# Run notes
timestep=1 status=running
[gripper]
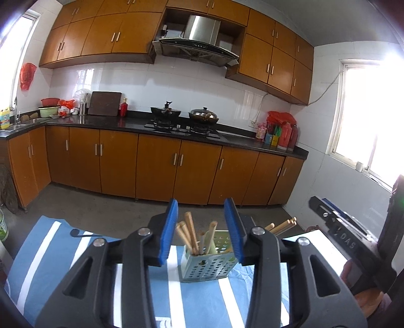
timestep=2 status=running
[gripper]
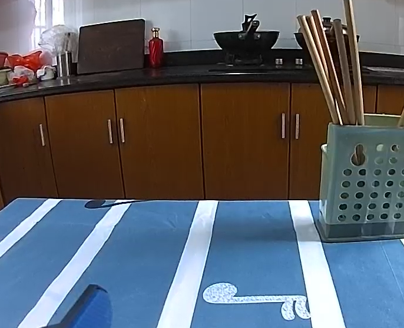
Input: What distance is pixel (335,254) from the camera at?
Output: Roughly 0.38 meters.
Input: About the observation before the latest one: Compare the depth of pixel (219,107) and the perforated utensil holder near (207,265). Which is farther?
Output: Pixel (219,107).
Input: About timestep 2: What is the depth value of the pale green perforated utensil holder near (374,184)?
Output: Roughly 0.38 meters.
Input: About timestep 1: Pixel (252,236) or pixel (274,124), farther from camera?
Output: Pixel (274,124).
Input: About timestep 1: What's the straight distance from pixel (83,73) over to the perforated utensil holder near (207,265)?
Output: Roughly 2.35 meters.
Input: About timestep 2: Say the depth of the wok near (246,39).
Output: Roughly 1.58 meters.
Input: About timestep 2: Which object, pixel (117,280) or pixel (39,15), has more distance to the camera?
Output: Pixel (39,15).
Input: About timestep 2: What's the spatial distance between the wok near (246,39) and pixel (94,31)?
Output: Roughly 0.99 meters.
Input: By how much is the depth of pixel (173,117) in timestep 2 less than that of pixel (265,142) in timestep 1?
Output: 0.38 meters.
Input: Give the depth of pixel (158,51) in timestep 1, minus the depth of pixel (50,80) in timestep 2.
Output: -0.68 meters.
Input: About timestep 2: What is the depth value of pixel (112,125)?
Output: Roughly 1.62 meters.
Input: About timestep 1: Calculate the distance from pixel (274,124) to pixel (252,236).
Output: Roughly 2.15 meters.
